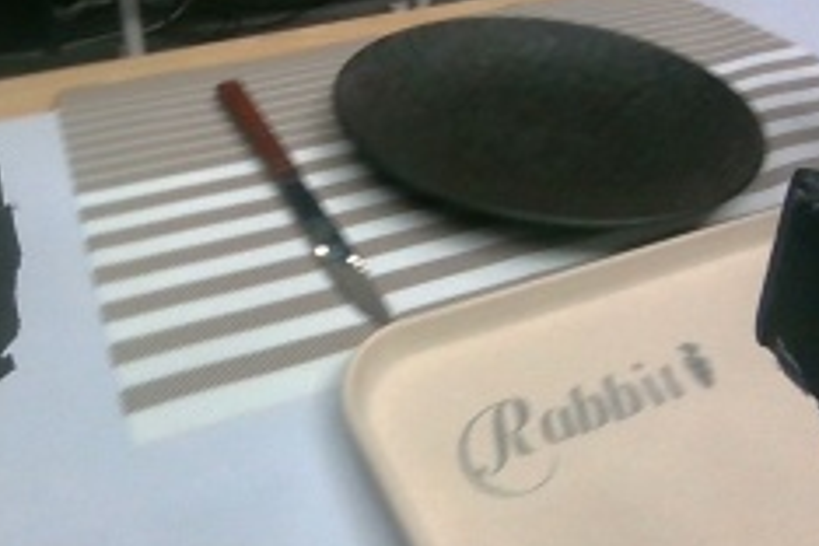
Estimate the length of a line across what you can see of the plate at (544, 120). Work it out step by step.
Real span ≈ 19.9 cm
Opposite edges: (337, 98), (761, 145)
Span in pixels = √((761 - 337)² + (145 - 98)²) = 427 px
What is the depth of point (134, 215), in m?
0.344
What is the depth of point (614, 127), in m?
0.389
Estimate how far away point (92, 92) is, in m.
0.450
